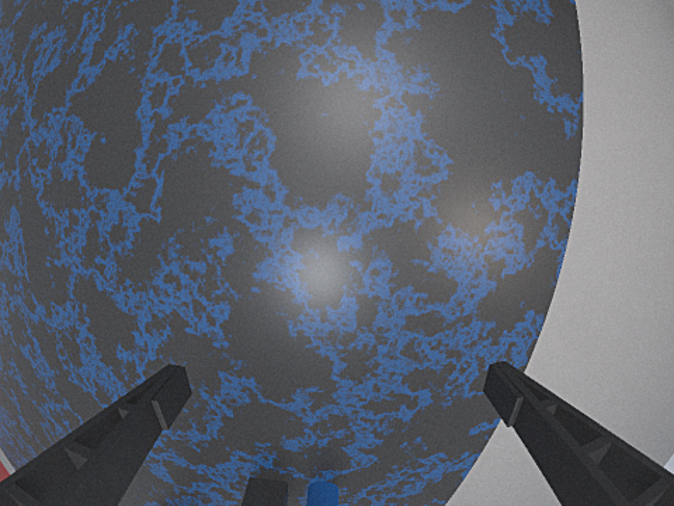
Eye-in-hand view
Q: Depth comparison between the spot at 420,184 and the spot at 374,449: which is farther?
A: the spot at 374,449
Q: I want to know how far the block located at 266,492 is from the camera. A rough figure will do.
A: 0.24 m
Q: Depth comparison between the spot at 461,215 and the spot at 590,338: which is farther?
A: the spot at 590,338
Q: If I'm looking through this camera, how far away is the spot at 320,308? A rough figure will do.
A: 0.21 m
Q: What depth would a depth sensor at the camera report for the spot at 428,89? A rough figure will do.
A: 0.18 m
